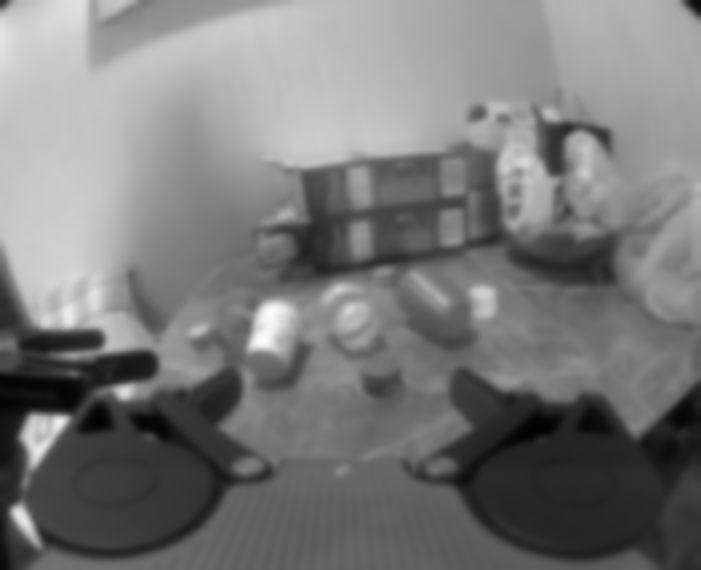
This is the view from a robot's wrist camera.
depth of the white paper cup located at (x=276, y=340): 35.6 cm
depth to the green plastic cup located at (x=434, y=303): 36.2 cm
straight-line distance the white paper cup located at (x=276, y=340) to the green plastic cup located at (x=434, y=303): 18.2 cm
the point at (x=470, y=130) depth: 77.3 cm
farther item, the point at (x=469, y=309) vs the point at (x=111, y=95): the point at (x=111, y=95)
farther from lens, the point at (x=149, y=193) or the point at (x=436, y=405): the point at (x=149, y=193)
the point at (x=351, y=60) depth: 68.1 cm
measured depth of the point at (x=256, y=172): 77.7 cm
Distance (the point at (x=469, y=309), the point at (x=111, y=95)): 101.7 cm
